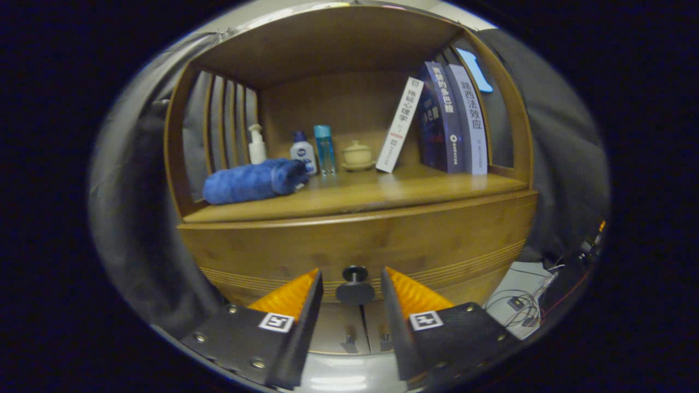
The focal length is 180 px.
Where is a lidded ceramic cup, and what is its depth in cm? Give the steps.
Position in the image: (357, 155)
Edge pixels: (342, 155), (372, 155)
Size in the image = 372 − 342 = 30 px
Real size ≈ 6.9 cm
Distance from the camera = focal length × real size ÷ size in the image = 180 × 6.9 ÷ 30 = 41.4 cm
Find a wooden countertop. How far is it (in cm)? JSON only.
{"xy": [382, 194], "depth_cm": 20.2}
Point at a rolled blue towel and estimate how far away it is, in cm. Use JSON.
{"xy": [253, 181], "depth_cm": 22.8}
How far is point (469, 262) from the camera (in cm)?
18.6
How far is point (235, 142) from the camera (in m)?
0.34
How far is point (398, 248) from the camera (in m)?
0.17
